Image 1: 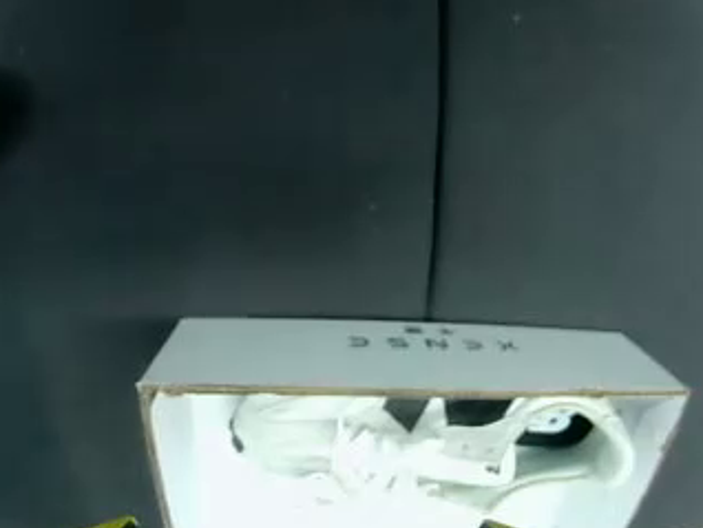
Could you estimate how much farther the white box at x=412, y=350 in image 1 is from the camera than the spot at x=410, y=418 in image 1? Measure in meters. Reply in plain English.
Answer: Depth-wise, the white box at x=412, y=350 in image 1 exceeds the spot at x=410, y=418 in image 1 by 0.040m.
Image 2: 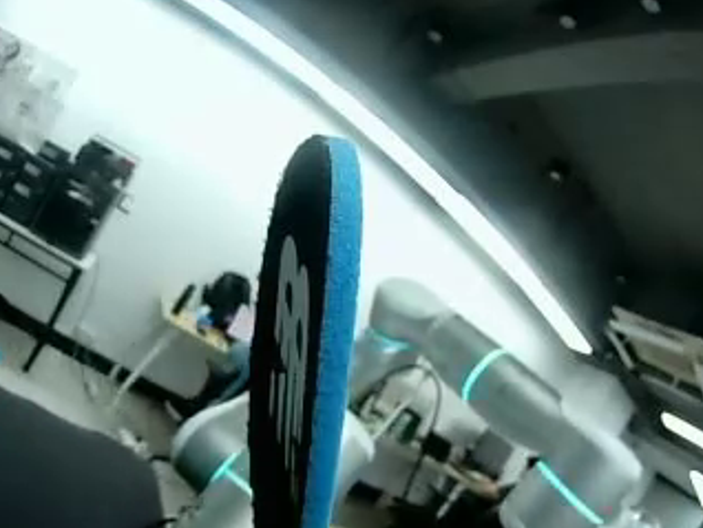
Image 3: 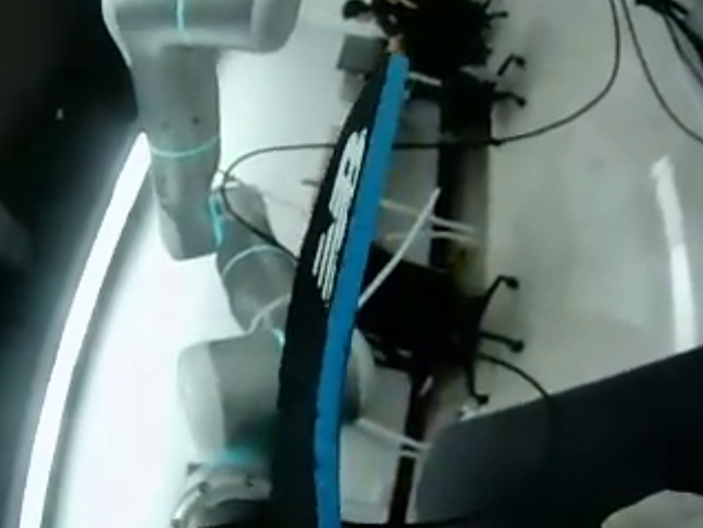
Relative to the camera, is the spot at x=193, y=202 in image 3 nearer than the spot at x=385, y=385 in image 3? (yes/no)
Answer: Yes
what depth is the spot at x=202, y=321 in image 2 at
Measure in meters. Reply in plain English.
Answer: The camera is separated from the spot at x=202, y=321 in image 2 by 2.857m.
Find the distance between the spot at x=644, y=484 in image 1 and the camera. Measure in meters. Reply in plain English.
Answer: The distance between the lens and the spot at x=644, y=484 in image 1 is 0.291m.
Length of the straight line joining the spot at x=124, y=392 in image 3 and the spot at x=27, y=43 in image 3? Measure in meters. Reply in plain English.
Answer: From the spot at x=124, y=392 in image 3 to the spot at x=27, y=43 in image 3 it is 2.678m.
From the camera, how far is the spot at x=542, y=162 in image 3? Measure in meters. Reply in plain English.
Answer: Along the camera's viewing axis, the spot at x=542, y=162 in image 3 is 2.331m out.
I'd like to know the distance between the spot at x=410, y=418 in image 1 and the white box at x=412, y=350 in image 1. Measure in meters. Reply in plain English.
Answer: The straight-line distance between the spot at x=410, y=418 in image 1 and the white box at x=412, y=350 in image 1 is 0.053m.
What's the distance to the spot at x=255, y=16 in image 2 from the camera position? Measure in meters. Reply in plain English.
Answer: The spot at x=255, y=16 in image 2 appears at a camera distance of 2.543m.
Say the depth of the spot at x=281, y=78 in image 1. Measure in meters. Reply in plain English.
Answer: The camera is separated from the spot at x=281, y=78 in image 1 by 0.299m.
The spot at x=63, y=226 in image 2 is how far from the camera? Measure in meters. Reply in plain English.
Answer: The depth of the spot at x=63, y=226 in image 2 is 2.323m.
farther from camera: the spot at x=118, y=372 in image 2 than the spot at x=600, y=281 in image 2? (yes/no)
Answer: No
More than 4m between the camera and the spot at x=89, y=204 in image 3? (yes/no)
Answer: No
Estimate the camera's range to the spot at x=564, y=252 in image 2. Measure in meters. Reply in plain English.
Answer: The distance from the camera to the spot at x=564, y=252 in image 2 is 3.957m.
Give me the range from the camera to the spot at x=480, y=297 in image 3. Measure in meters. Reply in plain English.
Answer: The spot at x=480, y=297 in image 3 sits 2.493m from the camera.
